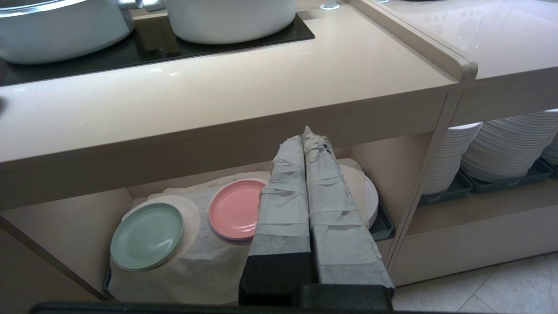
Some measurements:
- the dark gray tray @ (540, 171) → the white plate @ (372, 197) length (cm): 59.1
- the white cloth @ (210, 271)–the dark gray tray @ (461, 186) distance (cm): 79.7
